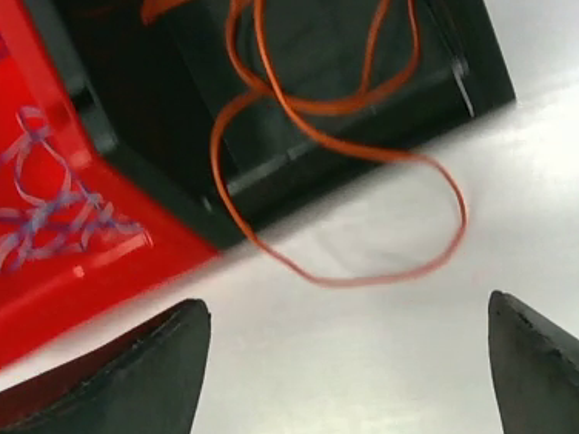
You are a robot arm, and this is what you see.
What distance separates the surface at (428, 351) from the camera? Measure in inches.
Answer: I'd estimate 9.4 in.
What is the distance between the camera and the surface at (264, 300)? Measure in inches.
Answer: Estimated at 10.1 in.
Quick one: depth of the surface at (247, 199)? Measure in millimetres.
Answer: Depth: 211 mm.
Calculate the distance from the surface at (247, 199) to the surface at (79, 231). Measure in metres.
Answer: It comes to 0.092 m.
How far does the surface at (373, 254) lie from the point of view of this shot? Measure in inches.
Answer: 9.6 in or so.
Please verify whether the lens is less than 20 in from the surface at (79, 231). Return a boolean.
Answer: True
